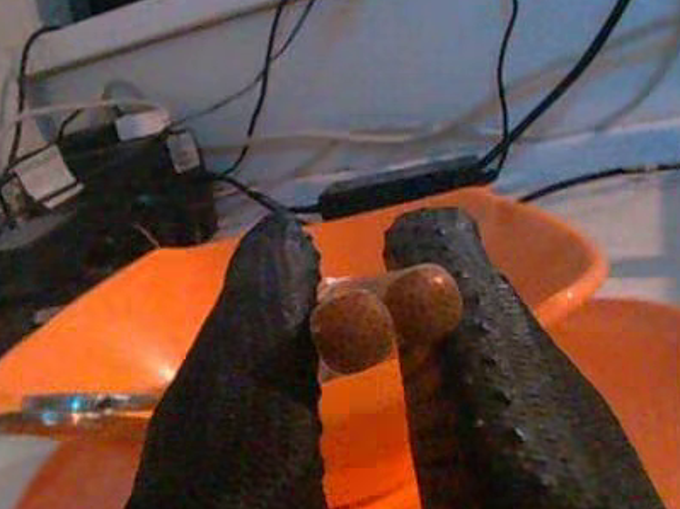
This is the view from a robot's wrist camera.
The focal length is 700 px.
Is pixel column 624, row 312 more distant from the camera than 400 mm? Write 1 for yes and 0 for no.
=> 0
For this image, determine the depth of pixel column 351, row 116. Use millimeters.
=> 579
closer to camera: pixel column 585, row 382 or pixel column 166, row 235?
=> pixel column 585, row 382
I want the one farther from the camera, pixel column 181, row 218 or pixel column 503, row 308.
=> pixel column 181, row 218
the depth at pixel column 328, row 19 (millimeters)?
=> 559
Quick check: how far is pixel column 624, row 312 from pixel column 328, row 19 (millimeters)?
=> 389
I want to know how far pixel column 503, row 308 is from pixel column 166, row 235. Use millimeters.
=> 516
